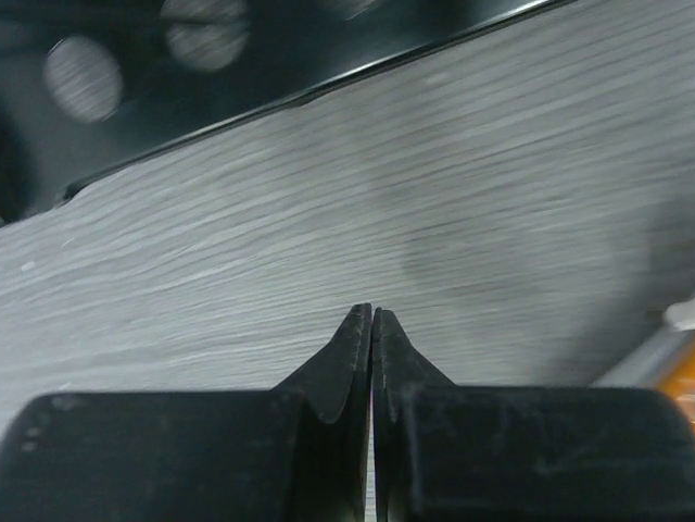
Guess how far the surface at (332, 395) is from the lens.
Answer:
8.2 cm
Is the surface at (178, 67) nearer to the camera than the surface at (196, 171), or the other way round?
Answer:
the surface at (178, 67)
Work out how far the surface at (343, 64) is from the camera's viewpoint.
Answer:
12.4 cm
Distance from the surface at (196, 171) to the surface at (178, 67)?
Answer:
5.6 cm
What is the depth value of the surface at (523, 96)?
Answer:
13.2 cm
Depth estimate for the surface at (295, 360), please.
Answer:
20.0 cm
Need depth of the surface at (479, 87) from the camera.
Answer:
13.6 cm
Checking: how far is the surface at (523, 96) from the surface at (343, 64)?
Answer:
5.3 cm
